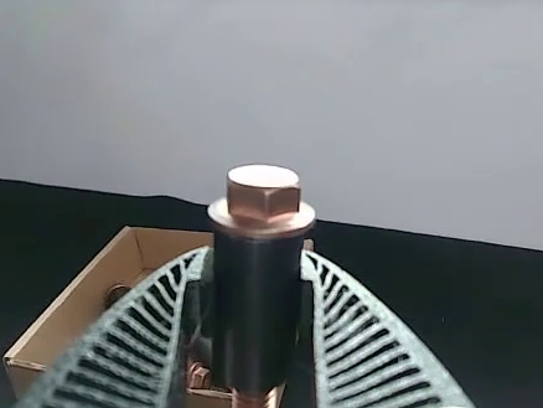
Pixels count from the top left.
Depth reading at the spot at pixel (461, 101) (centimeters)? Reply in plain English.
Answer:
Roughly 44.9 cm.
Depth reading at the spot at pixel (136, 228) (centimeters)? Reply in plain English.
Answer:
Roughly 47.4 cm.
Depth reading at the spot at pixel (184, 15) (centimeters)? Reply in plain English.
Answer:
Roughly 49.6 cm.
Depth reading at the spot at pixel (187, 330) (centimeters)? Reply in plain English.
Answer:
Roughly 10.8 cm.
Depth reading at the spot at pixel (135, 158) (centimeters)? Reply in plain English.
Answer:
Roughly 58.0 cm.
Depth reading at the spot at pixel (351, 394) (centimeters)? Reply in plain English.
Answer:
Roughly 8.8 cm.
Measure the spot at pixel (351, 394) to the spot at pixel (184, 15), straight line. Give it in centimeters. Reply in plain English.
Answer:
Somewhere around 46.3 cm.
The spot at pixel (179, 163) is how far from the camera (centimeters)? Reply in plain English.
Answer:
56.6 cm.
